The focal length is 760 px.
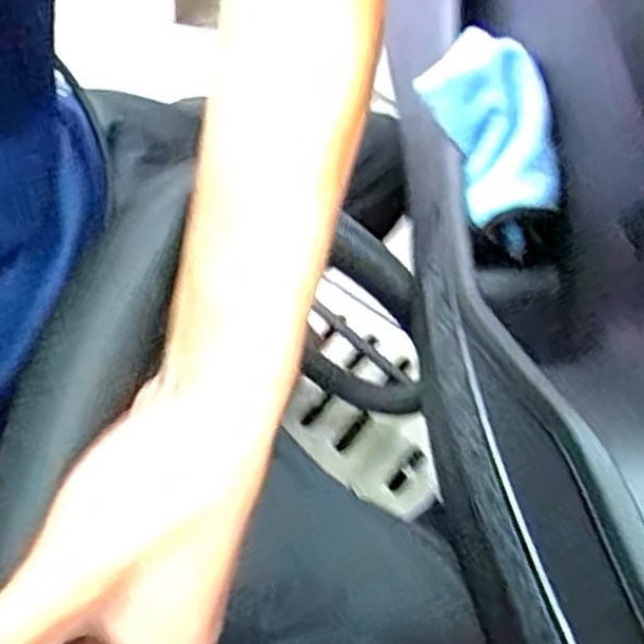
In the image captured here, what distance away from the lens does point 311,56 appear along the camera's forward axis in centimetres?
31.4

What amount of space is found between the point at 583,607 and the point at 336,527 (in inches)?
9.23

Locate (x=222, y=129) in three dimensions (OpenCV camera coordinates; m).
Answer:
(-0.041, -0.080, 0.312)

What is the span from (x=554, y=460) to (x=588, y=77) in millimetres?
258

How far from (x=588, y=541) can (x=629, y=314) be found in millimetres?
162

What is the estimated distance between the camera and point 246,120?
31.4 centimetres

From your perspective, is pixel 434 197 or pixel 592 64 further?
pixel 434 197

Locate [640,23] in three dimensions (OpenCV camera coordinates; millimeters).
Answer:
(183, -172, 437)

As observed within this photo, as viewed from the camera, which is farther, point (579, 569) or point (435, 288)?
point (435, 288)

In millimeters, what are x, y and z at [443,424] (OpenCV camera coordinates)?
(86, 72, 538)

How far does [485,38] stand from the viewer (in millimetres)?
567

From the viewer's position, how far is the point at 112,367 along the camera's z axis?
261 millimetres

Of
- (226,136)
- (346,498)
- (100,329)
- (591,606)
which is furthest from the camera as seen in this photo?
(346,498)

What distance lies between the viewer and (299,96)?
1.017ft

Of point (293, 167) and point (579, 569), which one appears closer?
point (293, 167)

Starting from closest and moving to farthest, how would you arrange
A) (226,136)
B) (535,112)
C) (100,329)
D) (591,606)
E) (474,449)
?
(100,329)
(226,136)
(591,606)
(474,449)
(535,112)

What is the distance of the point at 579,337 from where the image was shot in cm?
53.8

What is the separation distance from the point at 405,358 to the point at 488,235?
624 millimetres

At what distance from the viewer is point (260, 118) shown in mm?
312

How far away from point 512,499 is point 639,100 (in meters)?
0.234

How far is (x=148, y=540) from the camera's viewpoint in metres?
0.225

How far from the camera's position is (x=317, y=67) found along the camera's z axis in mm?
312

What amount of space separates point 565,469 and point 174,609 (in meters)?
0.219
